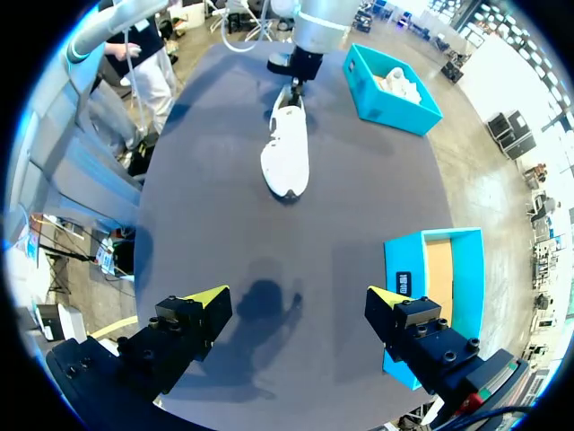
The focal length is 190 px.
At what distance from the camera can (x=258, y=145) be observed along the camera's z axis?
459 millimetres

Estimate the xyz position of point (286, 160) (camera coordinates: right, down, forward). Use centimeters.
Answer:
(-2.7, -12.5, 37.5)

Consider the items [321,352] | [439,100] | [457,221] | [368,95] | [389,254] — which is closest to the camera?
[321,352]

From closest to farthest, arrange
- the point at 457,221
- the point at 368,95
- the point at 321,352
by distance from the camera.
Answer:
the point at 321,352 < the point at 368,95 < the point at 457,221

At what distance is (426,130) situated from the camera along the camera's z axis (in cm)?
54.7

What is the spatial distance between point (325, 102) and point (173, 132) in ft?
1.620

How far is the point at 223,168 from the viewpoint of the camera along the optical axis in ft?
1.410

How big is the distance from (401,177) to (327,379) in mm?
603

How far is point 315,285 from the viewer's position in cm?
39.8

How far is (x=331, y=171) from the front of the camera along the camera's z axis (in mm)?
472

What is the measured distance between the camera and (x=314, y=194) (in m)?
0.449

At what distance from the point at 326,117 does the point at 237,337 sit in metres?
0.643

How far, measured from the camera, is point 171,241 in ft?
1.206

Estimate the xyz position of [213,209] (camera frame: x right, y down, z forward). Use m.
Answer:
(-0.199, -0.026, 0.402)

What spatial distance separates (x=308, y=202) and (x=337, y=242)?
4.59 inches

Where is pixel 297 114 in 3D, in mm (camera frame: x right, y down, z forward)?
(-5, -239, 377)

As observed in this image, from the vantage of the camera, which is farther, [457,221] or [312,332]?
[457,221]

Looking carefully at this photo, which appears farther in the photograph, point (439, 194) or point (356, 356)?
point (439, 194)

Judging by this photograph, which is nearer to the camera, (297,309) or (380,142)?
(297,309)

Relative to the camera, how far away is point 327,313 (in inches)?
15.23

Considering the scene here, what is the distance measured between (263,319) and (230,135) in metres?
0.469

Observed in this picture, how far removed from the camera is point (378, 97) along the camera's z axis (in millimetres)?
438

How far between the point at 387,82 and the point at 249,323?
3.184 ft
